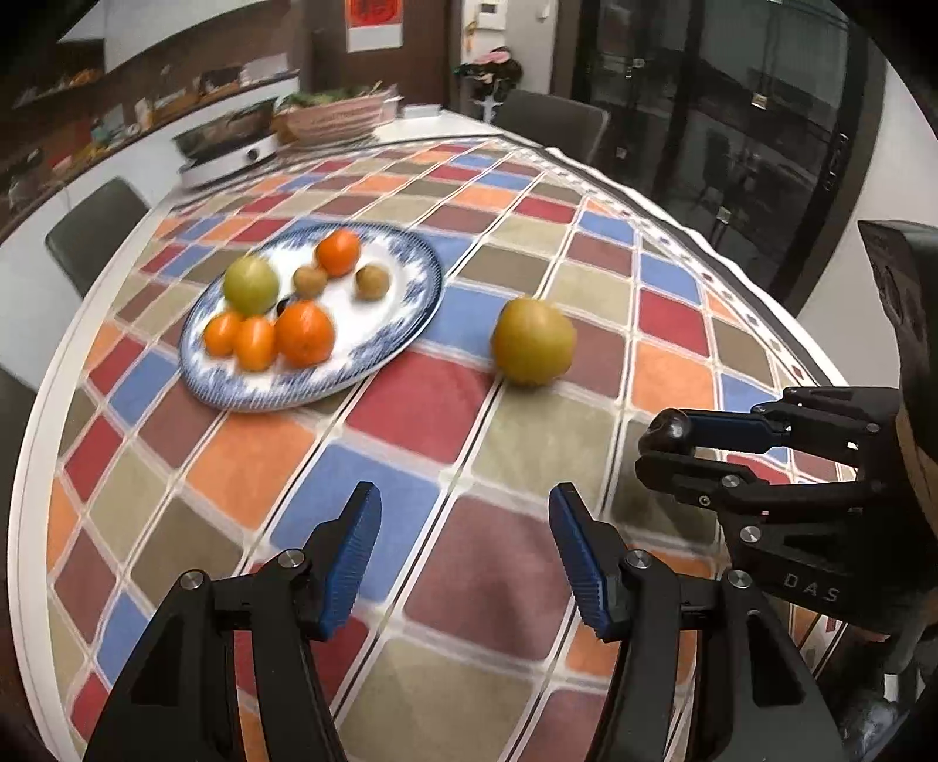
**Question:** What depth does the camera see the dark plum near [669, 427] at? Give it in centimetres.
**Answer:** approx. 14.3 cm

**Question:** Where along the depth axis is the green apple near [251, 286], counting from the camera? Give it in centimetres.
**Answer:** approx. 22.2 cm

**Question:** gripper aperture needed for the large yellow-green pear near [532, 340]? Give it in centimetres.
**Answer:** approx. 4.6 cm

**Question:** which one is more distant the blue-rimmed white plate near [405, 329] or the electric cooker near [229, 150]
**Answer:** the electric cooker

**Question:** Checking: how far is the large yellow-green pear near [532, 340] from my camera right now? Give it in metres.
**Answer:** approx. 0.184 m

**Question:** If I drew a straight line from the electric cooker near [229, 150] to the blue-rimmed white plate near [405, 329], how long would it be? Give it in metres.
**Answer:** approx. 0.700 m

